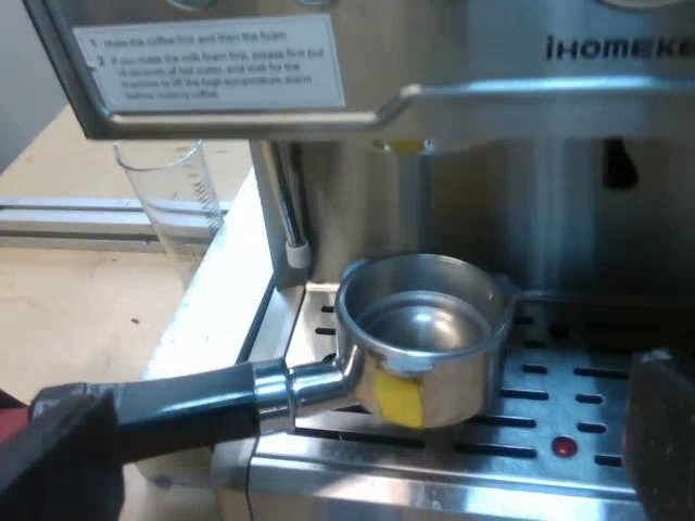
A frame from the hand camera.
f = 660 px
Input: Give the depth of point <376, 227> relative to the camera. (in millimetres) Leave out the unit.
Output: 347
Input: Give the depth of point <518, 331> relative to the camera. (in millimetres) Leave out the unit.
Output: 344
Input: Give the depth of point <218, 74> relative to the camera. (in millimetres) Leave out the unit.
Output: 176
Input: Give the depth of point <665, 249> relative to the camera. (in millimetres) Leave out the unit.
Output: 326
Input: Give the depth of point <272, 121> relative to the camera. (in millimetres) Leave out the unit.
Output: 184
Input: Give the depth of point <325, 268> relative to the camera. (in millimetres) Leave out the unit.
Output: 375
